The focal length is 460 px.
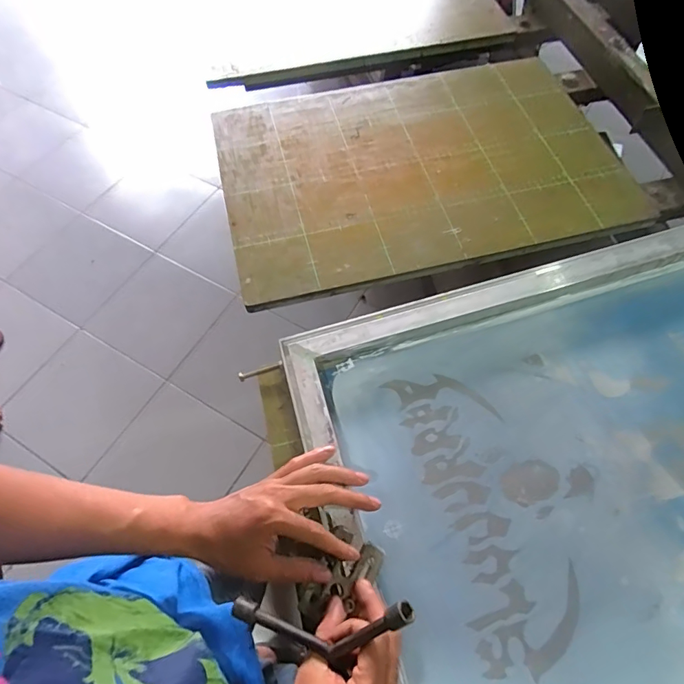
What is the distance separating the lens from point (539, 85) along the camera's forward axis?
31.36 inches

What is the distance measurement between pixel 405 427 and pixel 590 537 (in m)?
0.202

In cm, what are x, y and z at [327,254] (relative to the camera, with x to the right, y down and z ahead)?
(-1.9, -11.9, 62.4)

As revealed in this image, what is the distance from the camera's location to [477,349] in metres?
0.534

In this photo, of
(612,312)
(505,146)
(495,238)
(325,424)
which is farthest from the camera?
(505,146)

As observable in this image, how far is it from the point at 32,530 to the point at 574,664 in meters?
0.462

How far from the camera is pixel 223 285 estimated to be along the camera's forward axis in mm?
1685

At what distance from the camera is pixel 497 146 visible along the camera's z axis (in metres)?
0.714

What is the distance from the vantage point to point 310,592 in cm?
41.2

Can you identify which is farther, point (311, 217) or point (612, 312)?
point (311, 217)

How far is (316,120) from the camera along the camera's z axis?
0.754 m

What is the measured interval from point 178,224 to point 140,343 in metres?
0.513

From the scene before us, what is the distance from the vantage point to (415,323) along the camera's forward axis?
0.531 m

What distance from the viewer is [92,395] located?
1543mm

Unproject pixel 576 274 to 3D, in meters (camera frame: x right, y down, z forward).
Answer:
(0.276, -0.079, 0.540)

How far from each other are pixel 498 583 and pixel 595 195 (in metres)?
0.547

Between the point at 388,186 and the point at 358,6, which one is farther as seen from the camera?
the point at 358,6

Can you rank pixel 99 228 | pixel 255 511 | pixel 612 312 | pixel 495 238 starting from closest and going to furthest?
1. pixel 255 511
2. pixel 612 312
3. pixel 495 238
4. pixel 99 228

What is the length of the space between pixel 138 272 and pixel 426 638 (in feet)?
5.475

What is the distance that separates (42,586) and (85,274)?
5.686ft

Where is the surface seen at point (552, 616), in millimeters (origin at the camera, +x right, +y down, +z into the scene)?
(189, 246, 411)

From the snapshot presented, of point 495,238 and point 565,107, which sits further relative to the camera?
point 565,107

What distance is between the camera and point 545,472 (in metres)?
0.467
